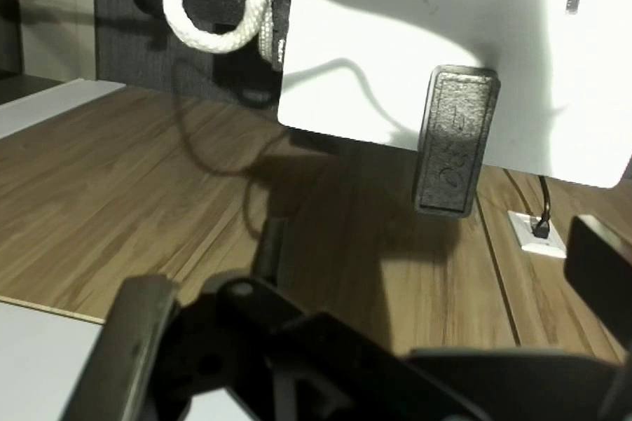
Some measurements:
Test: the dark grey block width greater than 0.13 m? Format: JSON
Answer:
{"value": false}
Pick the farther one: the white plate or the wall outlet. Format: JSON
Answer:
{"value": "wall outlet"}
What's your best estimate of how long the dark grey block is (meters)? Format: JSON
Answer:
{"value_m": 0.13}
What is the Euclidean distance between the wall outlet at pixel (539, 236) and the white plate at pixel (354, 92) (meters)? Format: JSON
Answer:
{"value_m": 0.63}
